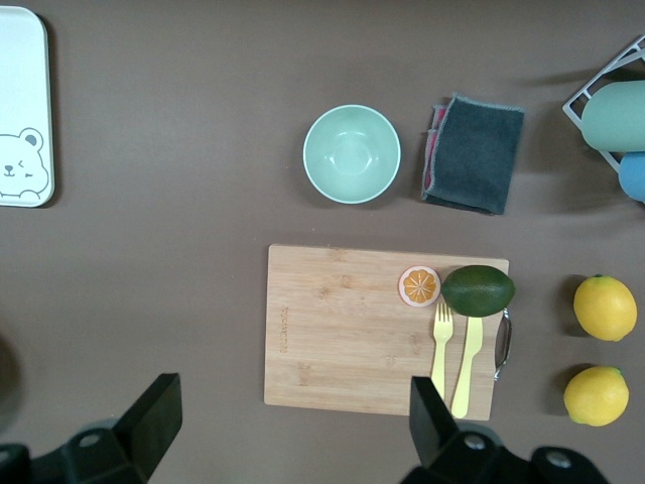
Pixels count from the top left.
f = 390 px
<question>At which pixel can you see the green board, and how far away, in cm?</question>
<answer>No green board in view</answer>
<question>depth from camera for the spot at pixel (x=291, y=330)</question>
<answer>55.5 cm</answer>
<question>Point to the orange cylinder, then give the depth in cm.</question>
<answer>Not visible</answer>
